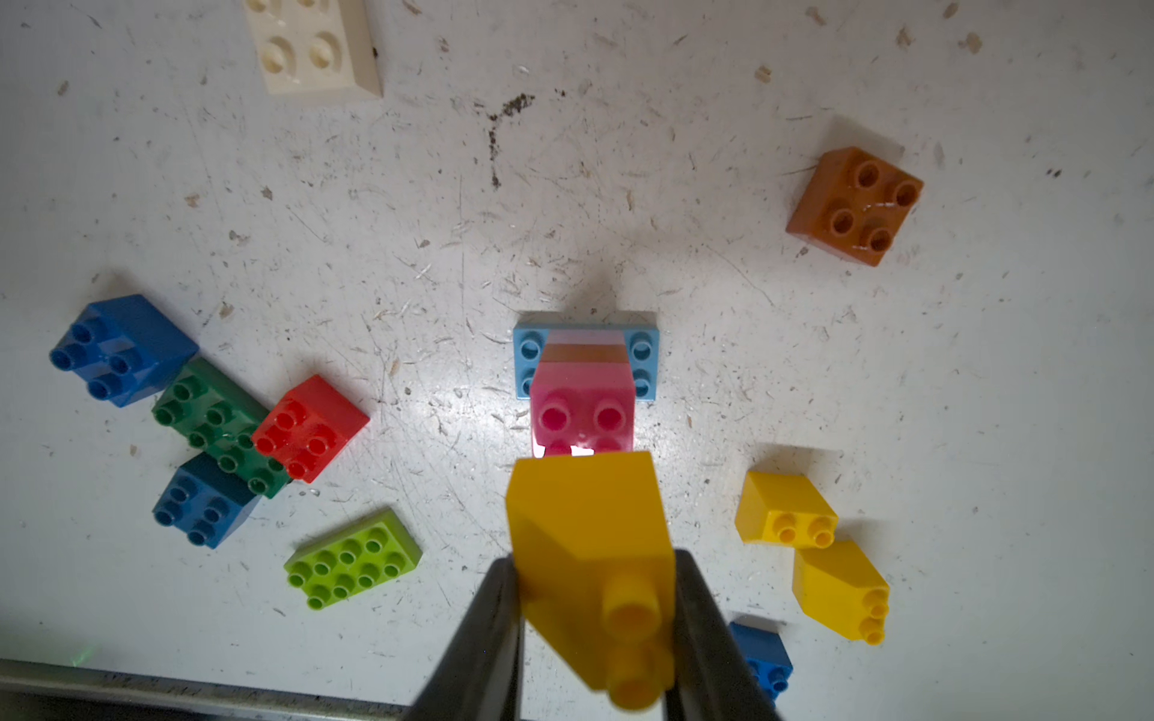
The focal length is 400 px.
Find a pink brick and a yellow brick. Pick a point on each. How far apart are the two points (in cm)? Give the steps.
Pink brick: at (583, 396), depth ~ 12.9 cm
Yellow brick: at (787, 514), depth ~ 18.1 cm
Gap in the image plane ~ 10.6 cm
Depth gap = 18.1 - 12.9 = 5.2 cm
Total distance = sqrt(gap in the image plane**2 + depth gap**2) = sqrt(10.6**2 + 5.2**2) = 11.8 cm
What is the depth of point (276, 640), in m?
0.235
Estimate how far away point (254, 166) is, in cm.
16.5
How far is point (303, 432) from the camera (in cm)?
17.8
